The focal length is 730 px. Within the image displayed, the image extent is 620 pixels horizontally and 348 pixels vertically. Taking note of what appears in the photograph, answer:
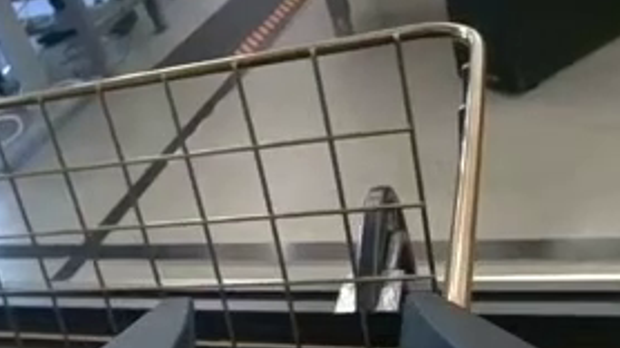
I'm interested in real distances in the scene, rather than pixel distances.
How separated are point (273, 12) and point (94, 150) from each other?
1.075 meters

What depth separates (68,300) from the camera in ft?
1.133

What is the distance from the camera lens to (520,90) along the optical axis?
2.142m

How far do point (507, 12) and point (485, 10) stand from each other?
81 millimetres

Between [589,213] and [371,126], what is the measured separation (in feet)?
2.317

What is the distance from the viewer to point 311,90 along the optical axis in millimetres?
2415

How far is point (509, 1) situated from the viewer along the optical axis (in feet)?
6.854

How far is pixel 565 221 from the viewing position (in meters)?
1.607

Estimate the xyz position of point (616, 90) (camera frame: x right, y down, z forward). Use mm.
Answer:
(804, -217, 1991)

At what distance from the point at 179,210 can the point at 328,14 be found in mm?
1287

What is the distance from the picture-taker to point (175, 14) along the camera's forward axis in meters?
3.430

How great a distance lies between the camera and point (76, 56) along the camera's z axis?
3.147 m

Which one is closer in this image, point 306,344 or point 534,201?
point 306,344

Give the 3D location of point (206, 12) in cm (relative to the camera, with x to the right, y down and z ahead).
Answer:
(-48.3, -73.7, 333.9)

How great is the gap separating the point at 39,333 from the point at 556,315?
23.9 cm

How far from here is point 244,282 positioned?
0.325 meters

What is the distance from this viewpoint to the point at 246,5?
3255 millimetres

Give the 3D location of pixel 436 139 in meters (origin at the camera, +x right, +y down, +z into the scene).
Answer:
(0.326, -0.088, 1.950)

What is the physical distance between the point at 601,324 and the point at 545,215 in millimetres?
1436

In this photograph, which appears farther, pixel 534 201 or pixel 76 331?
pixel 534 201
